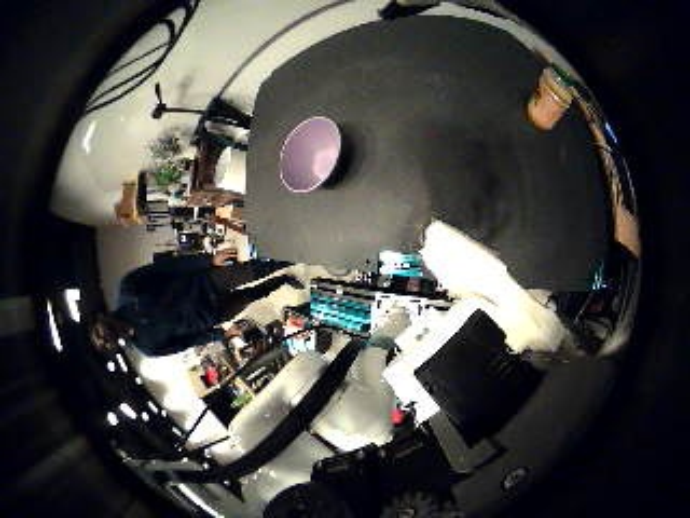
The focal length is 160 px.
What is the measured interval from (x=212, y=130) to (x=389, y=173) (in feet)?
4.315

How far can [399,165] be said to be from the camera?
293 mm

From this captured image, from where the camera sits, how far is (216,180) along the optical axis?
959 millimetres

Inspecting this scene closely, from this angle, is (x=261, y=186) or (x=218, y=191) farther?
(x=218, y=191)

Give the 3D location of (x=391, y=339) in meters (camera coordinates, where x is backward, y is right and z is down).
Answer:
(-0.305, 0.103, 0.172)

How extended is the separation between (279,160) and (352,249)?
0.381 meters

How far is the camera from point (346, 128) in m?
0.338

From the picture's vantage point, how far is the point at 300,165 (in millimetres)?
381

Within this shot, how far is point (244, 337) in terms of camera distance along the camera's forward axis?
8.190 feet

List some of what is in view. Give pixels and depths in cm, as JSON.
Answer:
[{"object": "purple cup", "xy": [311, 154], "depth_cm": 37.7}]

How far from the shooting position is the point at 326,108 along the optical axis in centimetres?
35.6

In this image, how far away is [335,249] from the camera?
1.299 ft

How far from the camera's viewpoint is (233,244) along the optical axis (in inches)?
102.34

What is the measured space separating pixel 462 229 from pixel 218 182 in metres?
1.356

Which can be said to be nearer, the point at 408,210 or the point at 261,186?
the point at 408,210

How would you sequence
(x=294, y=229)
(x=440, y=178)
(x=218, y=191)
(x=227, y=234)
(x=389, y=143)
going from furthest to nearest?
(x=227, y=234), (x=218, y=191), (x=294, y=229), (x=389, y=143), (x=440, y=178)

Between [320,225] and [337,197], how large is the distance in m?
0.083

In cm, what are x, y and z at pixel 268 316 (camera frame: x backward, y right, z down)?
(-230.5, -109.6, 92.5)
